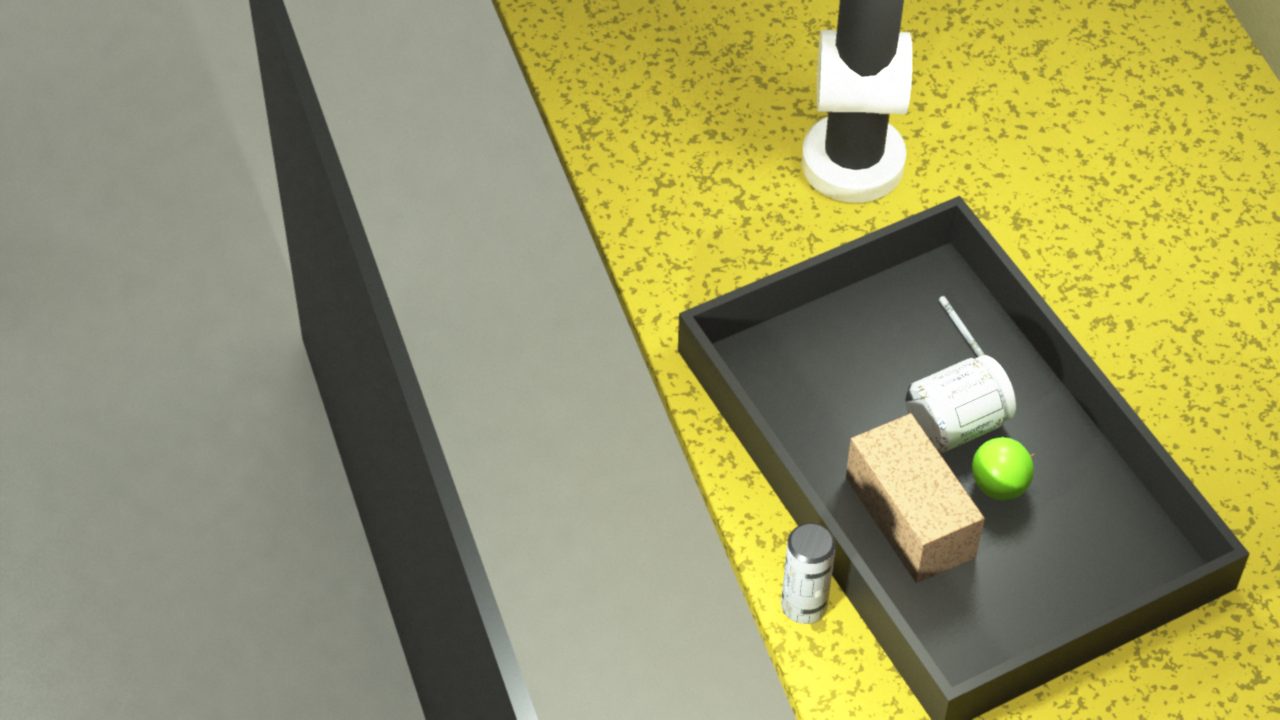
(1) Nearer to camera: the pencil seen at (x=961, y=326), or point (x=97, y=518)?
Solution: The pencil seen at (x=961, y=326).
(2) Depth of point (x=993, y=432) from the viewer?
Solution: About 3.01 m.
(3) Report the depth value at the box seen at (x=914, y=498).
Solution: About 2.85 m.
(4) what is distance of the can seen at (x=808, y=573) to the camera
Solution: About 2.76 m.
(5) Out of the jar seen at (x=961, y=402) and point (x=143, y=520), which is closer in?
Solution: The jar seen at (x=961, y=402).
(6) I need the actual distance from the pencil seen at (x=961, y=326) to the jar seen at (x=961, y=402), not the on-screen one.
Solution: About 0.19 m.
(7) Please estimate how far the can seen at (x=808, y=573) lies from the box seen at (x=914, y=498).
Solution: About 0.17 m.
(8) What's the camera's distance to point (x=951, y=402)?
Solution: About 2.93 m.
